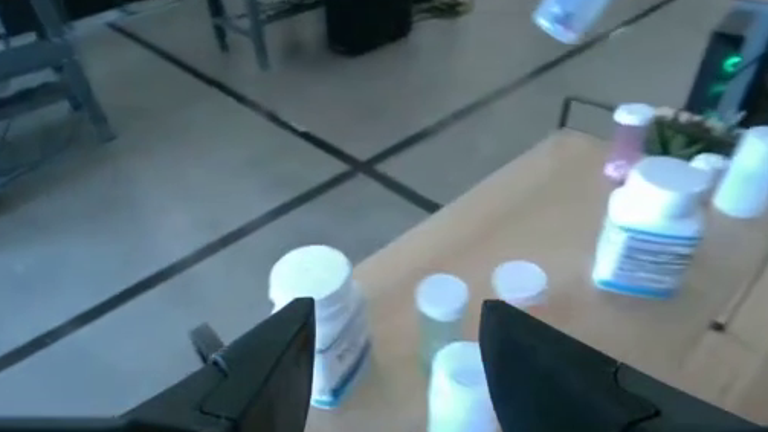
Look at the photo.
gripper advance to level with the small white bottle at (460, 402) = 8.1 centimeters
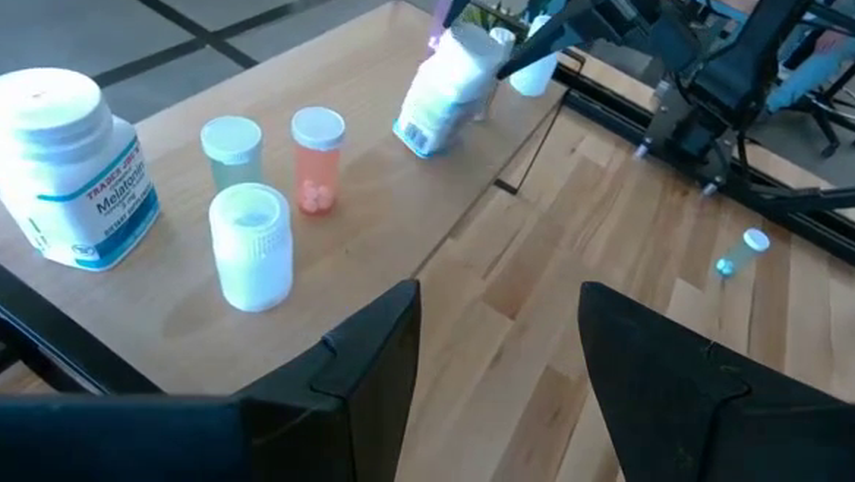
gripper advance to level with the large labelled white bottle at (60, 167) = 8.3 centimeters
